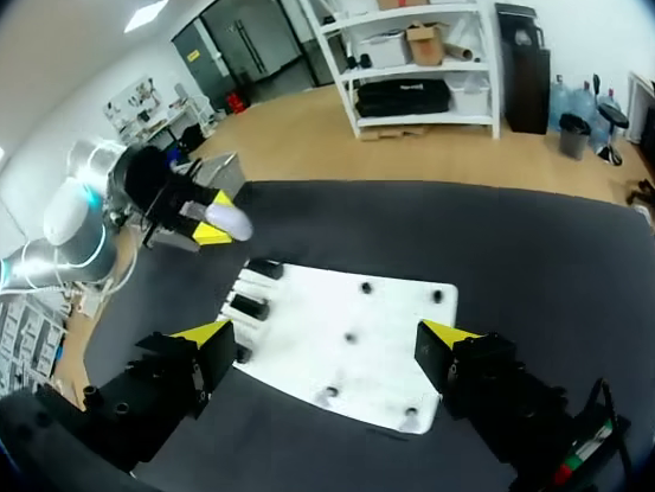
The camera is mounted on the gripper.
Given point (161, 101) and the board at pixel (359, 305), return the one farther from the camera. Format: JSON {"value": "point (161, 101)"}
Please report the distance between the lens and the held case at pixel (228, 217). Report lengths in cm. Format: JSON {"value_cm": 25.2}
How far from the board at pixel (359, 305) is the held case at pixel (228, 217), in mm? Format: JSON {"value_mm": 173}
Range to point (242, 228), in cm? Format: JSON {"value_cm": 25.6}
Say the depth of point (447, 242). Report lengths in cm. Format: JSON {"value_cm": 28.6}
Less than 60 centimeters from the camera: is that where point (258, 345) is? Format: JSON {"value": true}
